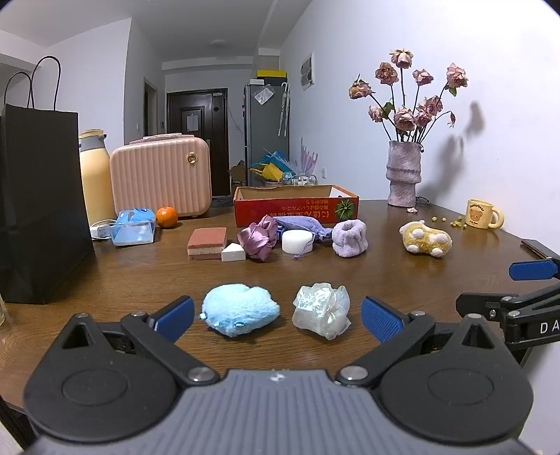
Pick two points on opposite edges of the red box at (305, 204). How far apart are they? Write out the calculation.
Physical size ~ 32.8 cm
Edges: (234, 206), (359, 203)
Size in the image = sqrt((359 - 234)**2 + (206 - 203)**2) = 125 px
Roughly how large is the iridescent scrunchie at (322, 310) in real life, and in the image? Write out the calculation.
Physical size ~ 5.8 cm
Edges: (294, 309), (348, 313)
Size in the image = sqrt((348 - 294)**2 + (313 - 309)**2) = 54 px
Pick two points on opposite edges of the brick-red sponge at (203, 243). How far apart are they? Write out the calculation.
Physical size ~ 7.6 cm
Edges: (187, 244), (227, 243)
Size in the image = sqrt((227 - 187)**2 + (244 - 243)**2) = 40 px
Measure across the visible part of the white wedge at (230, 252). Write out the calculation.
Physical size ~ 4.2 cm
Edges: (221, 253), (244, 251)
Size in the image = sqrt((244 - 221)**2 + (253 - 251)**2) = 23 px
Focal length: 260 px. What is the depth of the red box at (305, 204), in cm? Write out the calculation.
Distance = focal length * physical size / size in the image = 260 * 32.8 / 125 = 68.2 cm
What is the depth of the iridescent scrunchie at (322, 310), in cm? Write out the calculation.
Distance = focal length * physical size / size in the image = 260 * 5.8 / 54 = 27.9 cm
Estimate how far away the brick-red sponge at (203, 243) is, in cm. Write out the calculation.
Distance = focal length * physical size / size in the image = 260 * 7.6 / 40 = 49.4 cm
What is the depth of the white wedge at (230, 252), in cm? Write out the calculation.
Distance = focal length * physical size / size in the image = 260 * 4.2 / 23 = 47.5 cm
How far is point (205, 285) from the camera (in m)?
0.389
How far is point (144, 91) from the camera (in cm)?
293.5
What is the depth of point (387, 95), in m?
1.171
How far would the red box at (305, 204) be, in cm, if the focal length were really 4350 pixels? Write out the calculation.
Distance = focal length * physical size / size in the image = 4350 * 32.8 / 125 = 1141.4 cm
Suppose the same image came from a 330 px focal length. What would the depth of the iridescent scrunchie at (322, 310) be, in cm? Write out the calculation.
Distance = focal length * physical size / size in the image = 330 * 5.8 / 54 = 35.4 cm
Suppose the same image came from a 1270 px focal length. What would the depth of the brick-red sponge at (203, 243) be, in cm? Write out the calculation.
Distance = focal length * physical size / size in the image = 1270 * 7.6 / 40 = 241.3 cm
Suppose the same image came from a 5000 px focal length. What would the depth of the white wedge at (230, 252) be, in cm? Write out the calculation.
Distance = focal length * physical size / size in the image = 5000 * 4.2 / 23 = 913.0 cm
